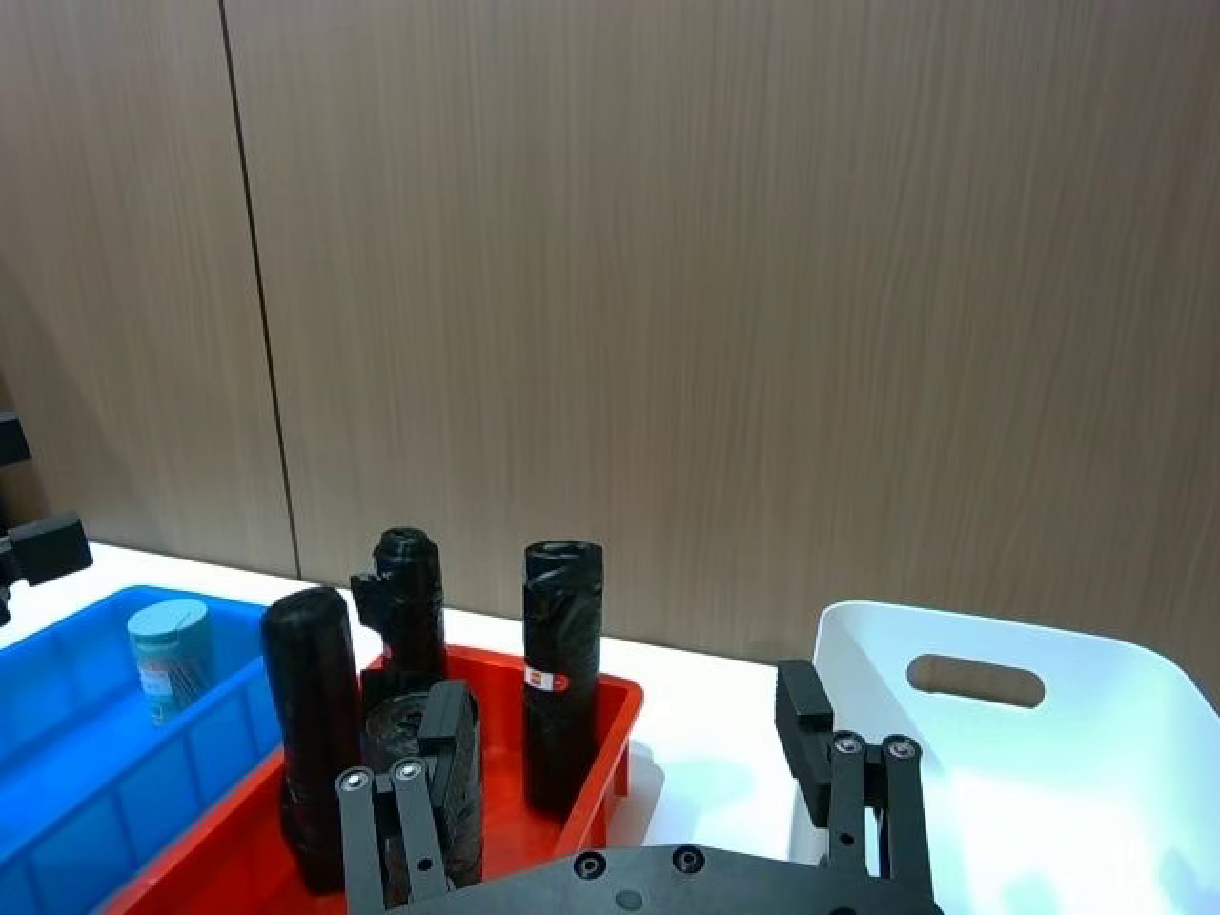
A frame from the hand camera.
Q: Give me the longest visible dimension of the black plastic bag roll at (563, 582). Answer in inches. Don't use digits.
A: six inches
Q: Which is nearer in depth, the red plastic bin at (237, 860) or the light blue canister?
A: the red plastic bin
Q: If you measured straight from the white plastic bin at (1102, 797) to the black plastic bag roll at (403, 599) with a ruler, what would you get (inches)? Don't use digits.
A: seventeen inches
